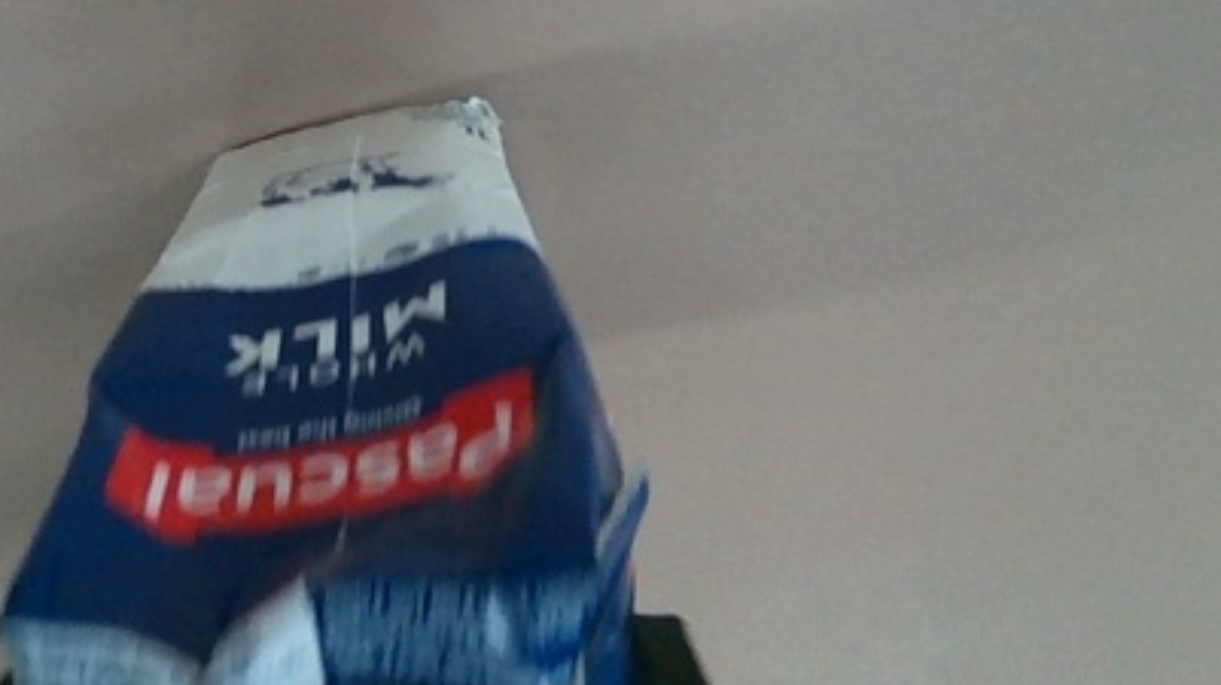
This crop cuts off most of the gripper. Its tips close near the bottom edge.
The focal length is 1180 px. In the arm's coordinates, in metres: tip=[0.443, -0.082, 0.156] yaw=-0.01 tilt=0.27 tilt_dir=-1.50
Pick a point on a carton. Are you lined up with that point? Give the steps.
Carton: at (339, 500)
Where the gripper would land: (362, 659)
Gap right in the image: about -0.001 m
Gap up in the image: about 0.027 m
Image right, in the arm's axes = (cos(yaw), sin(yaw)) = (cos(-0.01), sin(-0.01)) = (1.000, -0.010)
Image up, in the arm's axes = (-sin(yaw), cos(yaw)) = (0.010, 1.000)
Move = gap right * image right + gap up * image up = -0.001 * (1.000, -0.010) + 0.027 * (0.010, 1.000) = (-0.001, 0.027) m
New position = tip + move = (0.443, -0.082) + (-0.001, 0.027) = (0.442, -0.055) m
Length of the move = sqrt((-0.001)^2 + 0.027^2) = 0.027 m
Lined up (within 0.02 m)? 0.027 >= 0.02, so no
